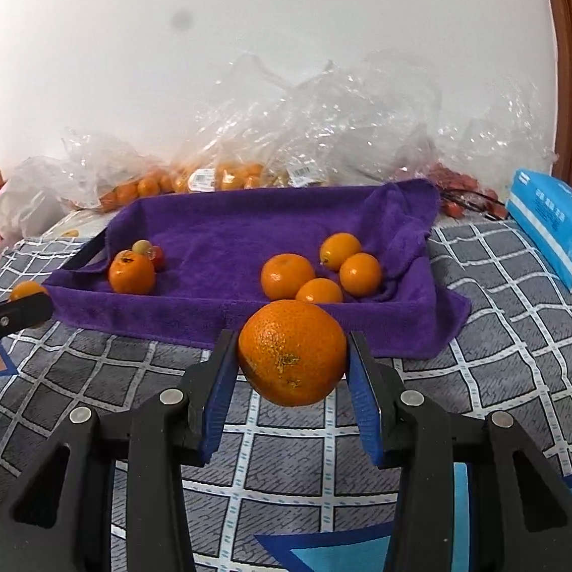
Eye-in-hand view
Would you say the orange at (292, 347) is wider than 63mm? Format: JSON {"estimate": false}
With respect to the picture, does the orange at (292, 347) head down or up to reach the towel at (217, 240)? Format: JSON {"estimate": "up"}
Taking the towel at (217, 240) as the reference, is the orange at (292, 347) closer or farther from the camera's point of view? Format: JSON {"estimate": "closer"}
